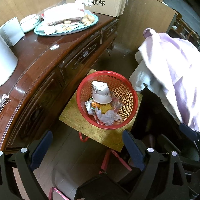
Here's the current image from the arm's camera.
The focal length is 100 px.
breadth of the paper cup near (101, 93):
3 in
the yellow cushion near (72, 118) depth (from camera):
18 in
